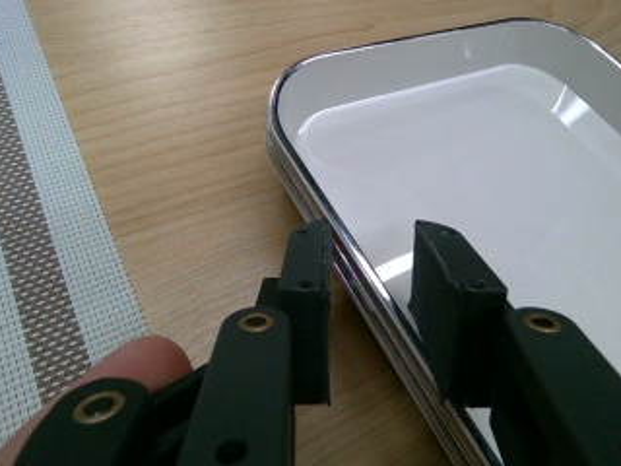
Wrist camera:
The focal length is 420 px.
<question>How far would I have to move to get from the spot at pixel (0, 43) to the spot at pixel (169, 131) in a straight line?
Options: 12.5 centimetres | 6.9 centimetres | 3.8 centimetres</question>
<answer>6.9 centimetres</answer>
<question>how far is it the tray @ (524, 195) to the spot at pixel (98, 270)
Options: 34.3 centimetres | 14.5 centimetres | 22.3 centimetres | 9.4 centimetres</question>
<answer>14.5 centimetres</answer>
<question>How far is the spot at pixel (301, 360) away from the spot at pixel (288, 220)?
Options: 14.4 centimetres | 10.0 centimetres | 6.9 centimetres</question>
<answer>6.9 centimetres</answer>
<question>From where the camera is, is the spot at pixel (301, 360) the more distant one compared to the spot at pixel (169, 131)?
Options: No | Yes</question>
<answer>No</answer>
